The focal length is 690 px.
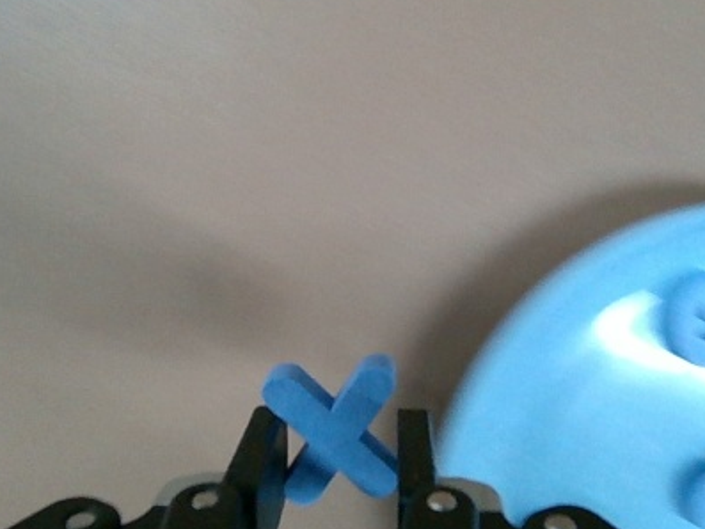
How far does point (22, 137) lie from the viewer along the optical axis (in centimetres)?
21.2

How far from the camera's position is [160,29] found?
20.9 centimetres

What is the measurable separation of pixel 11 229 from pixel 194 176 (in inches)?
2.29

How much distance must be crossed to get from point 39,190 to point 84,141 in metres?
0.021

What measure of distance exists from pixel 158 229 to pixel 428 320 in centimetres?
9.2

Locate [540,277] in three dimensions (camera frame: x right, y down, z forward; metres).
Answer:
(0.063, 0.004, 0.230)

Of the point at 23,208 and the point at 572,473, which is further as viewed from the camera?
the point at 572,473

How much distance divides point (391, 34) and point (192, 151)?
0.239 ft

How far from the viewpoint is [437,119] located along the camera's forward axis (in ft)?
0.720

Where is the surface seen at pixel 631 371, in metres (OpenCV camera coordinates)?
(0.094, 0.036, 0.232)

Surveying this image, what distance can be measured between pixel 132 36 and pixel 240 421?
127mm

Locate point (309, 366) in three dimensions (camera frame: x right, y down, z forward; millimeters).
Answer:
(-14, 33, 230)

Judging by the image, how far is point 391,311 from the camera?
0.229 m

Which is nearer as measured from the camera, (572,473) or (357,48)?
(357,48)

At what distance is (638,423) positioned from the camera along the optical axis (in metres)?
0.235

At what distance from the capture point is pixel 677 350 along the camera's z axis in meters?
0.229

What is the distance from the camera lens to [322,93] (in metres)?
0.216

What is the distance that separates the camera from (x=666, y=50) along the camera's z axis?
0.723 ft

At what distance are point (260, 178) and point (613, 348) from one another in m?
0.130

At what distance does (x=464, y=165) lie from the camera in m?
0.222
